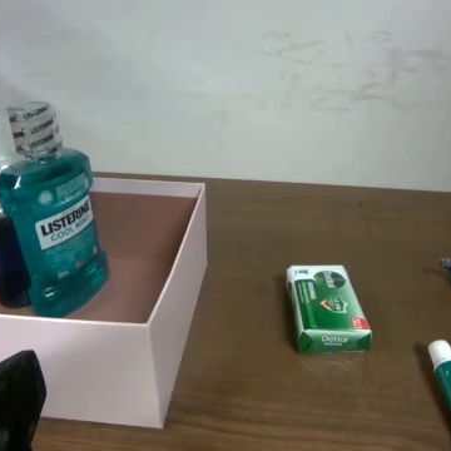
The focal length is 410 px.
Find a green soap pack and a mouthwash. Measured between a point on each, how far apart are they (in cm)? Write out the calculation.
Green soap pack: at (335, 331), depth ≈ 31.1 cm
Mouthwash: at (45, 182), depth ≈ 29.5 cm
Offset across the image ≈ 24.2 cm
Depth offset = 31.1 - 29.5 = 1.6 cm
Straight-line distance = sqrt(offset across the image^2 + depth offset^2) = sqrt(24.2^2 + 1.6^2) = 24.3 cm
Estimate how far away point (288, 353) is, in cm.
32.3
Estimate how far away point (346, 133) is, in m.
0.583
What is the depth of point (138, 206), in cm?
39.5
